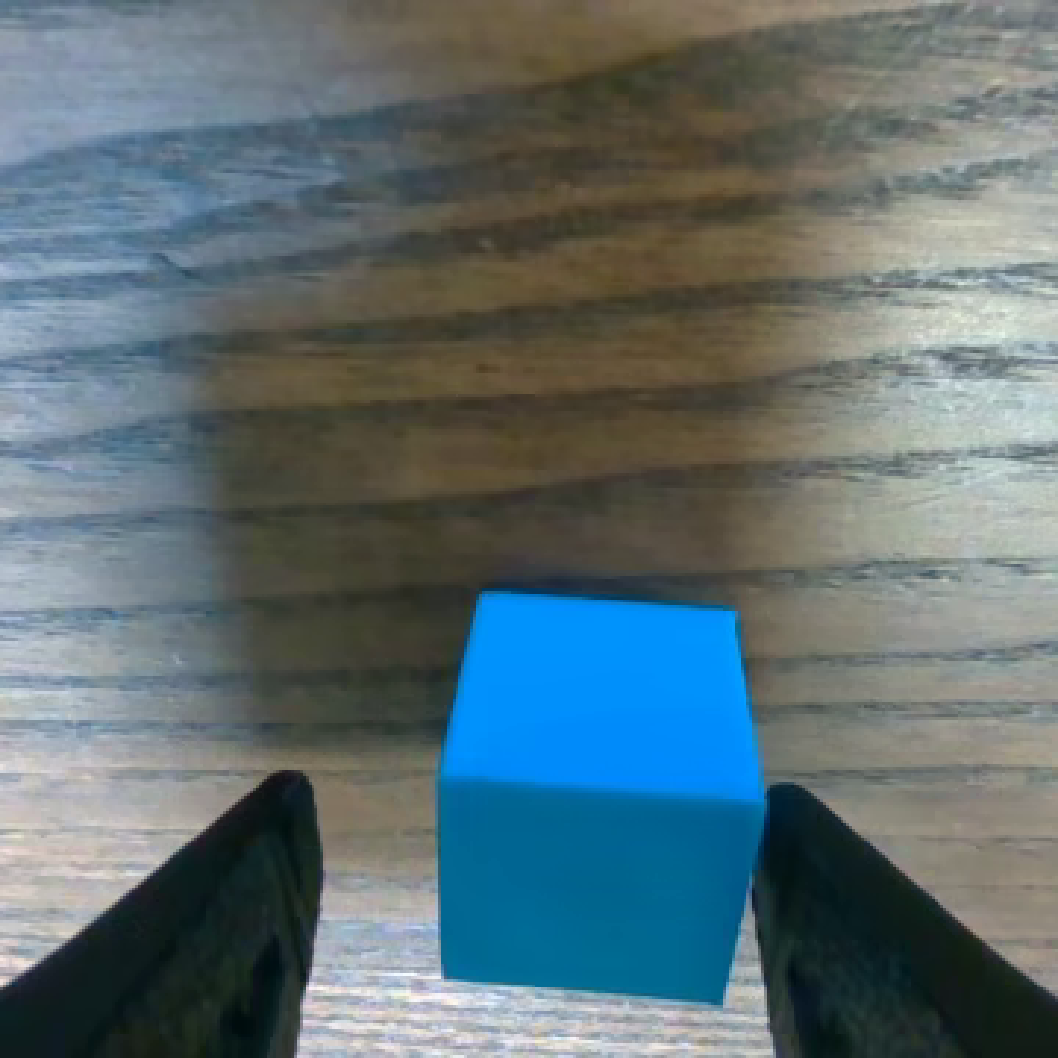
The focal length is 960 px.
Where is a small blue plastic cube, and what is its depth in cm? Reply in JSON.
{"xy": [598, 780], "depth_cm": 7.6}
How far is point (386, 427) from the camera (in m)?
0.088
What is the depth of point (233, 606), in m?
0.100
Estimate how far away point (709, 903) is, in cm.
7.9
